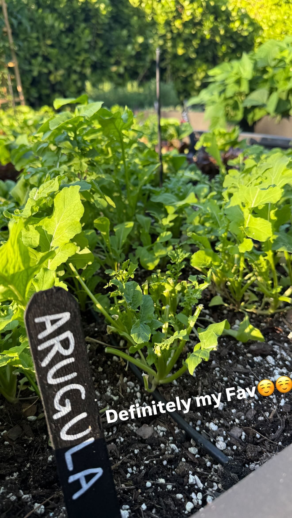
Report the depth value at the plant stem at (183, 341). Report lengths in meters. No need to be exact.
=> 0.39 meters
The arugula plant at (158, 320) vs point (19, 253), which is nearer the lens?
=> Point (19, 253)
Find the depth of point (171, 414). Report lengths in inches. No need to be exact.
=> 15 inches
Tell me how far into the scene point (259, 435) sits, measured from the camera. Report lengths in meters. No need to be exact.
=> 0.38 meters
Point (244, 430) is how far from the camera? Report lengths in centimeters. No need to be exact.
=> 38 centimeters
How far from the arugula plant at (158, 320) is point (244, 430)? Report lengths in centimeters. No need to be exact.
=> 12 centimeters
